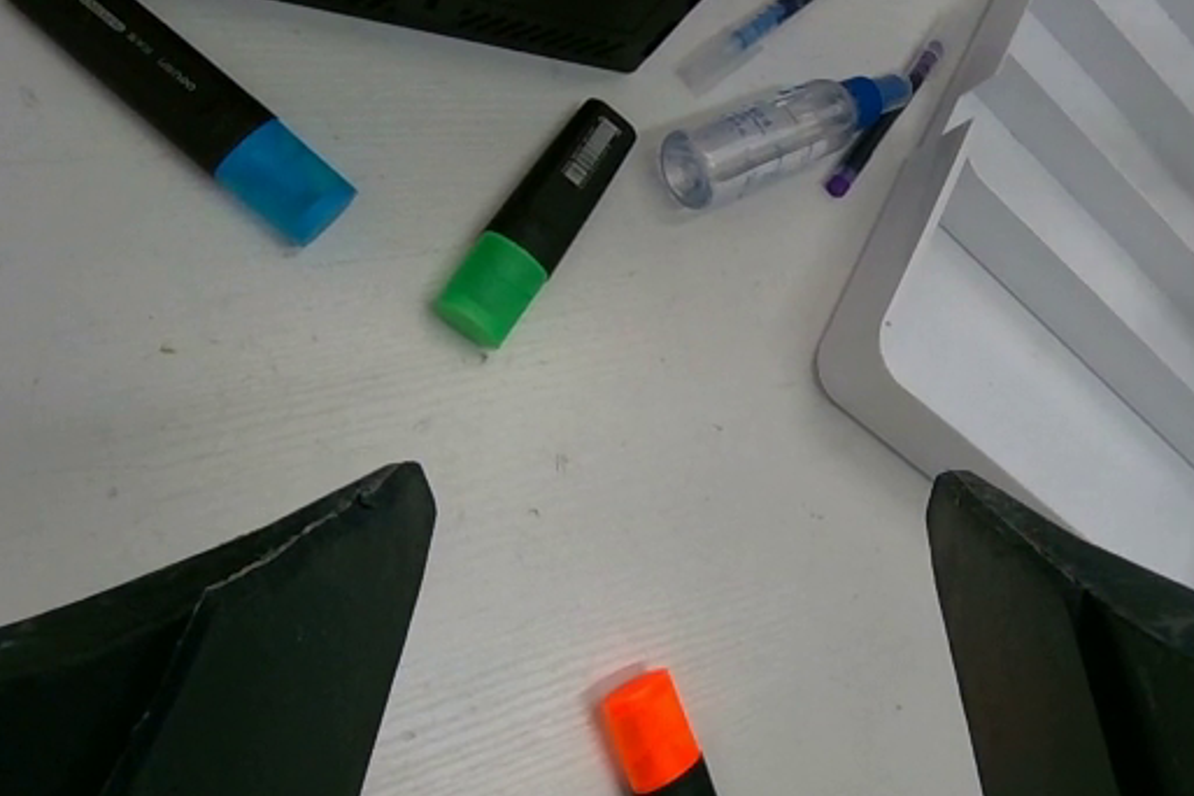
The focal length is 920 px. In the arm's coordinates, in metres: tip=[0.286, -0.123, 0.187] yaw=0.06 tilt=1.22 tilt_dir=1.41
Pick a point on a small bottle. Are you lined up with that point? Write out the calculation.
Small bottle: at (755, 145)
Spot straight below the gripper: (419, 561)
Offset right in the image ≈ 0.105 m
Offset up in the image ≈ 0.161 m
Image right, in the arm's axes = (cos(yaw), sin(yaw)) = (cos(0.06), sin(0.06)) = (0.998, 0.060)
Image up, in the arm's axes = (-sin(yaw), cos(yaw)) = (-0.060, 0.998)
Move = offset right × image right + offset up × image up = 0.105 × (0.998, 0.060) + 0.161 × (-0.060, 0.998) = (0.095, 0.167) m
Goal = tip + move = (0.286, -0.123) + (0.095, 0.167) = (0.381, 0.044) m
Distance to move = √(0.095² + 0.167²) = 0.192 m
Lined up (within 0.02 m)? 0.192 ≥ 0.02, so no
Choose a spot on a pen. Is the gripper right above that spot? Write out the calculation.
Pen: at (743, 38)
Spot straight below the gripper: (419, 561)
Offset right in the image ≈ 0.111 m
Offset up in the image ≈ 0.224 m
Image right, in the arm's axes = (cos(yaw), sin(yaw)) = (cos(0.06), sin(0.06)) = (0.998, 0.060)
Image up, in the arm's axes = (-sin(yaw), cos(yaw)) = (-0.060, 0.998)
Move = offset right × image right + offset up × image up = 0.111 × (0.998, 0.060) + 0.224 × (-0.060, 0.998) = (0.097, 0.230) m
Goal = tip + move = (0.286, -0.123) + (0.097, 0.230) = (0.383, 0.107) m
Distance to move = √(0.097² + 0.230²) = 0.250 m
Lined up (within 0.02 m)? 0.250 ≥ 0.02, so no
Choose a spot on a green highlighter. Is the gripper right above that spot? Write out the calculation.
Green highlighter: at (527, 238)
Spot straight below the gripper: (419, 561)
Offset right in the image ≈ 0.021 m
Offset up in the image ≈ 0.108 m
Image right, in the arm's axes = (cos(yaw), sin(yaw)) = (cos(0.06), sin(0.06)) = (0.998, 0.060)
Image up, in the arm's axes = (-sin(yaw), cos(yaw)) = (-0.060, 0.998)
Move = offset right × image right + offset up × image up = 0.021 × (0.998, 0.060) + 0.108 × (-0.060, 0.998) = (0.014, 0.109) m
Goal = tip + move = (0.286, -0.123) + (0.014, 0.109) = (0.300, -0.014) m
Distance to move = √(0.014² + 0.109²) = 0.110 m
Lined up (within 0.02 m)? 0.110 ≥ 0.02, so no
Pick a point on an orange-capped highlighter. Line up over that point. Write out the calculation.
Orange-capped highlighter: at (645, 720)
Spot straight below the gripper: (419, 561)
Offset right in the image ≈ 0.076 m
Offset up in the image ≈ -0.050 m
Image right, in the arm's axes = (cos(yaw), sin(yaw)) = (cos(0.06), sin(0.06)) = (0.998, 0.060)
Image up, in the arm's axes = (-sin(yaw), cos(yaw)) = (-0.060, 0.998)
Move = offset right × image right + offset up × image up = 0.076 × (0.998, 0.060) + (-0.050) × (-0.060, 0.998) = (0.079, -0.045) m
Goal = tip + move = (0.286, -0.123) + (0.079, -0.045) = (0.365, -0.168) m
Distance to move = √(0.079² + (-0.045)²) = 0.091 m
Lined up before moving (within 0.02 m)? 0.091 ≥ 0.02, so no
